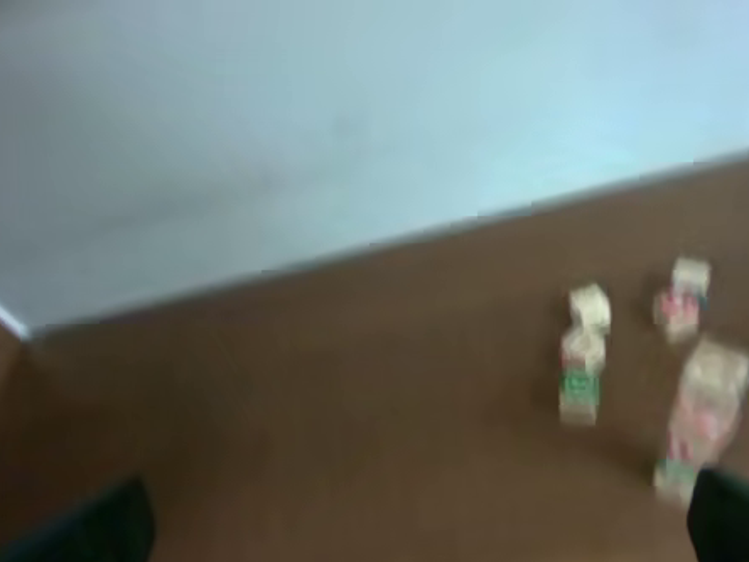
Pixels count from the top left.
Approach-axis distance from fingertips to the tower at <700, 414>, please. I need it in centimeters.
20.5 centimeters
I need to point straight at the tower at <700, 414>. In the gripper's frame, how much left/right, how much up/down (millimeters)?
right by 172 millimeters, down by 138 millimeters
